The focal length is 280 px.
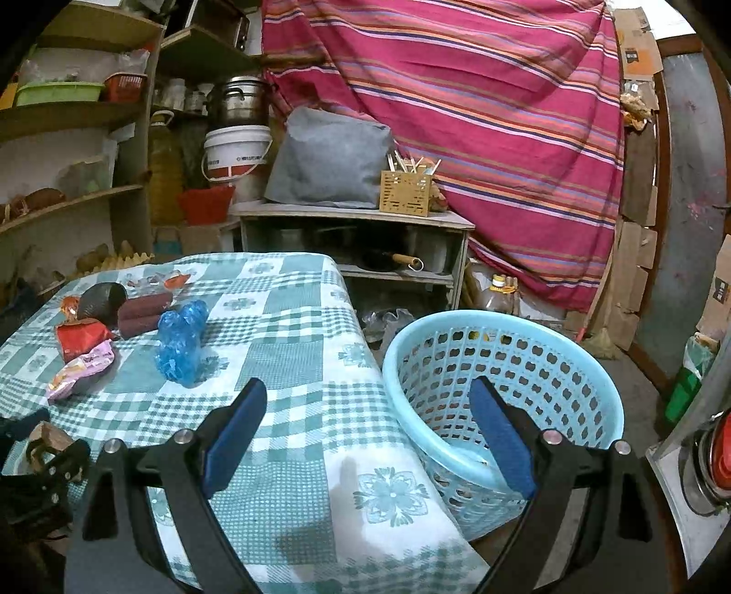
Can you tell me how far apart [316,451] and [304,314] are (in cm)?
20.8

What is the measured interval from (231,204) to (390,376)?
105.7 cm

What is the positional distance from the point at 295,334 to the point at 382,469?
0.634ft

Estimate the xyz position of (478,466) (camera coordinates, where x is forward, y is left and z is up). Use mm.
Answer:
(140, -68, -101)

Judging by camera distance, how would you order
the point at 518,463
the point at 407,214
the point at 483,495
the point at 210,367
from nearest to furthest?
the point at 518,463 < the point at 483,495 < the point at 210,367 < the point at 407,214

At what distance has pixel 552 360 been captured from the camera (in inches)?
11.76

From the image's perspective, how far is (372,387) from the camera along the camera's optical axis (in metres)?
0.23

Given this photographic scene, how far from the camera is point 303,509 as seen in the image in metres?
0.13

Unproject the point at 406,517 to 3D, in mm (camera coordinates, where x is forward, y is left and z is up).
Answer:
(128, -24, -128)

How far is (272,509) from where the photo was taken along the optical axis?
12.9cm

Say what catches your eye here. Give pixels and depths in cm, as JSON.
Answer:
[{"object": "light blue plastic laundry basket", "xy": [548, 347], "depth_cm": 30.3}]

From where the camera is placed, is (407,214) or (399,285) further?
(399,285)

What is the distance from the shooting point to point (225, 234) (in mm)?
797

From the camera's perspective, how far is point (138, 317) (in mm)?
294

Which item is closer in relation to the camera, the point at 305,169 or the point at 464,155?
the point at 305,169

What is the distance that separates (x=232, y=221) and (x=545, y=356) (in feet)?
3.15

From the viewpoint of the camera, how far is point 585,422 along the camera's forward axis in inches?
8.54

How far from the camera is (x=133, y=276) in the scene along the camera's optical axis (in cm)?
45.1
